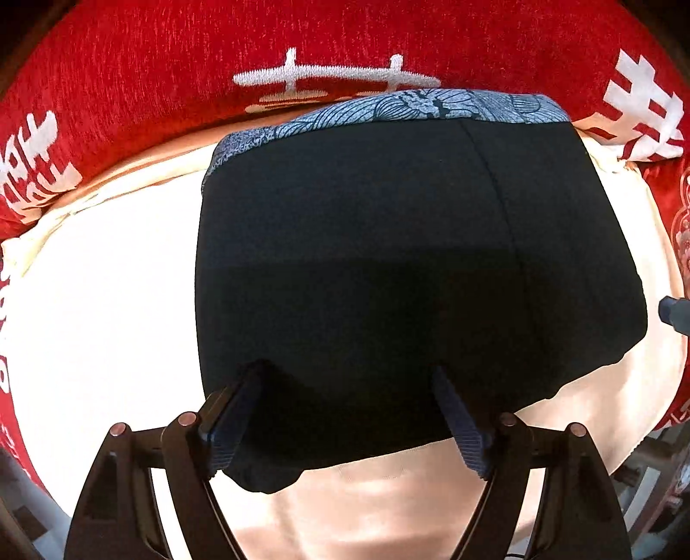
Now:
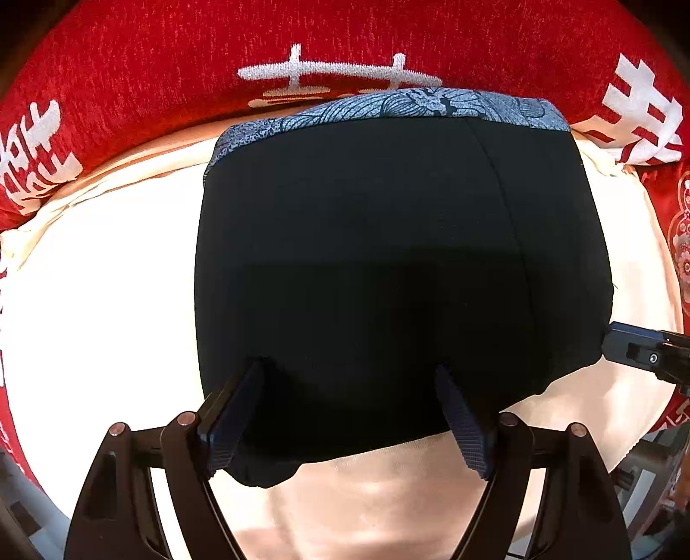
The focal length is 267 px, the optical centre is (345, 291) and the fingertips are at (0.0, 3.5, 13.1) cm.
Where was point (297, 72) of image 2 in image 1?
[293, 76]
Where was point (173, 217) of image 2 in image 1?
[172, 224]
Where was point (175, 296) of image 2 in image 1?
[176, 301]
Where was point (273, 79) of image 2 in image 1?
[269, 84]
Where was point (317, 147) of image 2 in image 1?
[311, 152]
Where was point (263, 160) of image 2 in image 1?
[259, 167]
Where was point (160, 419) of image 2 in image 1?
[161, 421]
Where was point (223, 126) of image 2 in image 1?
[220, 133]
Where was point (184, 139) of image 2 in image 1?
[182, 147]
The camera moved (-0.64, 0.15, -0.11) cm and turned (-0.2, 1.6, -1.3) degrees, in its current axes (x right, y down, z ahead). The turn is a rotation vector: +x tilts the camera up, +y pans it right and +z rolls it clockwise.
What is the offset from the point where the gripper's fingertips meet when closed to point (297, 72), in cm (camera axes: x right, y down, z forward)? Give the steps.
Same point in image 1: (293, 76)
Lens distortion: too large to triangulate
Estimated depth ≈ 16.3 cm
Right of the camera ≈ -4.0 cm
Down from the camera ≈ -18.3 cm
From the fingertips = (right, down, depth) - fingertips = (-4.0, -18.3, 16.3) - (0.0, 3.5, 13.1) = (-4.0, -21.8, 3.2) cm
Would the fingertips close on that exact spot? no
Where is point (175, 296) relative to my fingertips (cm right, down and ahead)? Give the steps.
Same point in image 1: (176, 301)
Lens distortion: large, but it mostly cancels out here
Without the rotation = (176, 301) rotated by (0.2, -1.6, 1.3) degrees = (165, 296)
Parallax in x = 165 - 175 = -10 px
Pixels from centre = 165 - 345 = -180 px
Depth = (focal length · move right - pixels from centre · move ahead) / parallax = (267 · (-0.64) - (-180) · (-0.11)) / (-10) = (-170.88 - 19.8) / (-10) = -190.68 / (-10) = 19.1 cm
Right of the camera ≈ -14.3 cm
Down from the camera ≈ 0.4 cm
From the fingertips = (right, down, depth) - fingertips = (-14.3, 0.4, 19.1) - (0.0, 3.5, 13.1) = (-14.3, -3.1, 6.0) cm
Would the fingertips close on that exact spot? no
